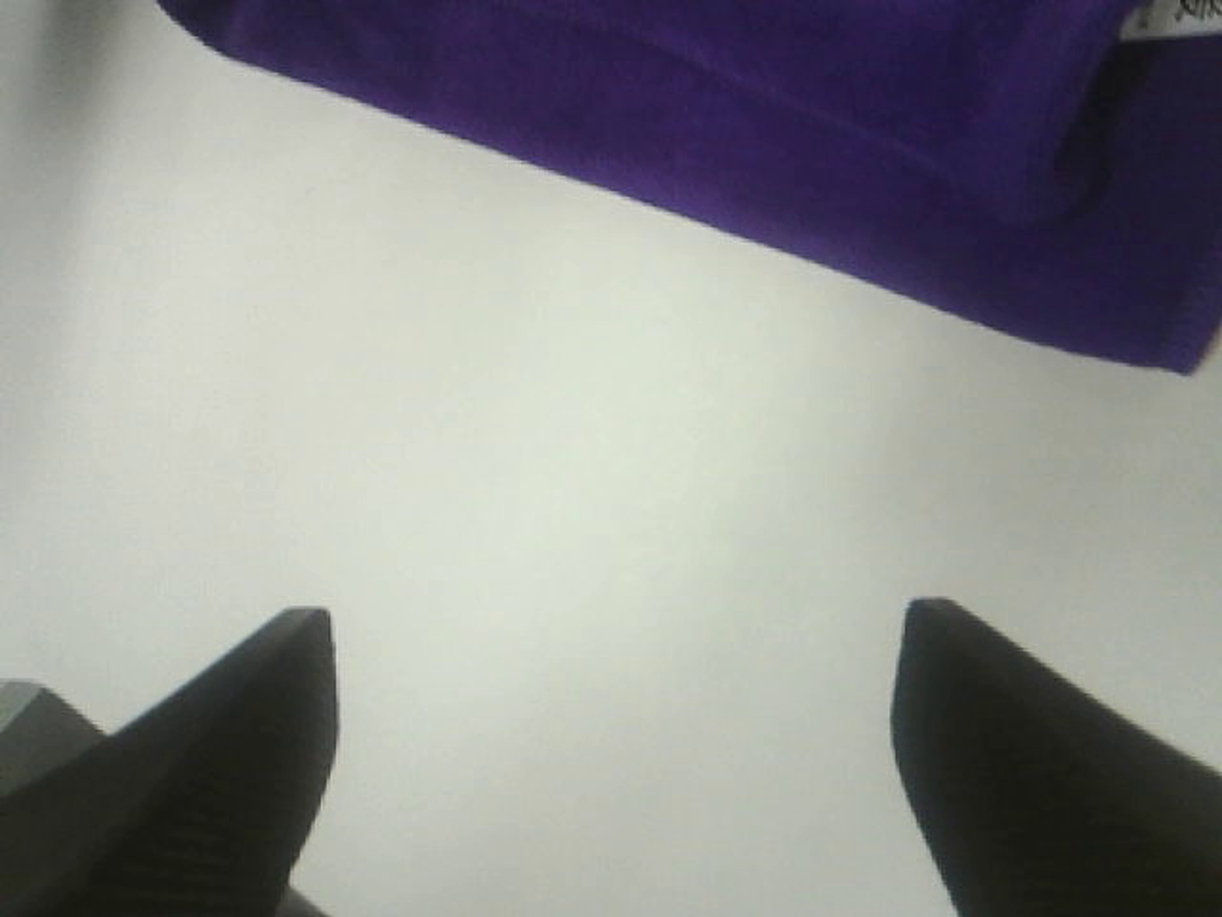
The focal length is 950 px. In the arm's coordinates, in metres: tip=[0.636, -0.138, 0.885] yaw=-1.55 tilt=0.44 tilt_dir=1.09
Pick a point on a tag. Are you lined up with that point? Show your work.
Tag: at (1152, 27)
Spot straight below the gripper: (803, 467)
Gap right in the picture: about 0.068 m
Gap up in the picture: about 0.100 m
Picture right, in the arm's axes = (cos(yaw), sin(yaw)) = (cos(-1.55), sin(-1.55)) = (0.021, -1.000)
Picture up, in the arm's axes = (-sin(yaw), cos(yaw)) = (1.000, 0.021)
Move = gap right * picture right + gap up * picture up = 0.068 * (0.021, -1.000) + 0.100 * (1.000, 0.021) = (0.101, -0.066) m
Goal = tip + move = (0.636, -0.138) + (0.101, -0.066) = (0.737, -0.204) m
Distance to move = sqrt(0.101^2 + (-0.066)^2) = 0.121 m
Lined up (within 0.02 m)? 0.121 >= 0.02, so no
